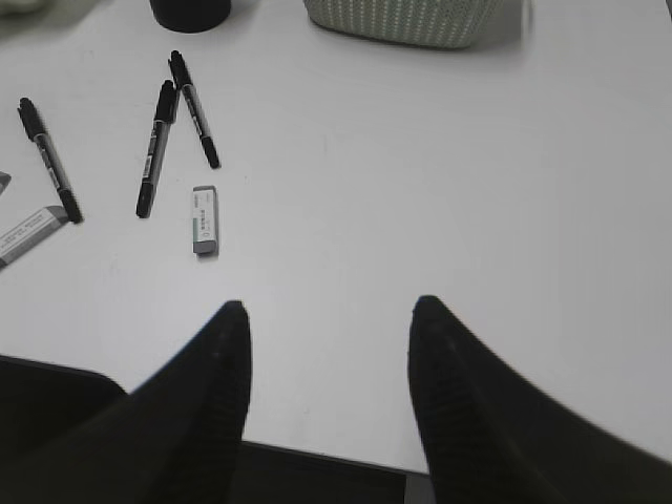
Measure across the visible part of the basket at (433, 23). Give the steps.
Actual span ≈ 15.2 cm
Edges: (317, 24), (486, 24)
Apparent span = 486 - 317 = 169 px
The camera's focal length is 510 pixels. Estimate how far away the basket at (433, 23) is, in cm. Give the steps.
Depth = focal length × actual span / apparent span = 510 × 15.2 / 169 = 45.9 cm
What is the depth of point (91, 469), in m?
0.061
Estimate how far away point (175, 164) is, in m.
0.400
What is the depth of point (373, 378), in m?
0.318
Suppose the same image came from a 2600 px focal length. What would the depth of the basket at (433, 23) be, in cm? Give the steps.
Depth = focal length × actual span / apparent span = 2600 × 15.2 / 169 = 233.8 cm
